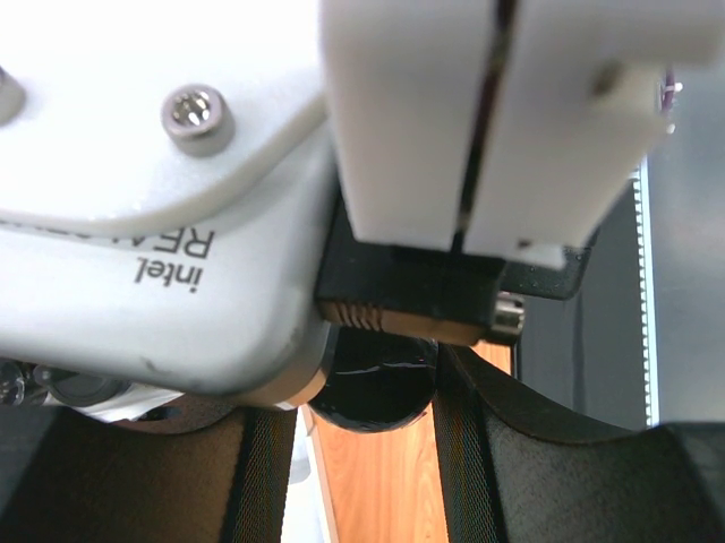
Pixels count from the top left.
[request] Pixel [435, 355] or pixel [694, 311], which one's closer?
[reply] pixel [435, 355]
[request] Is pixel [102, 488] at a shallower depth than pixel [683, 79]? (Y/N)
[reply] Y
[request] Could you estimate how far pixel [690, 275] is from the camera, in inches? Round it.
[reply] I'd estimate 17 inches.
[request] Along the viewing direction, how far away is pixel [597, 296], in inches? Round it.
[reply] Depth: 17 inches.
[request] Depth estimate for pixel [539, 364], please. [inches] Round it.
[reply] About 17 inches.
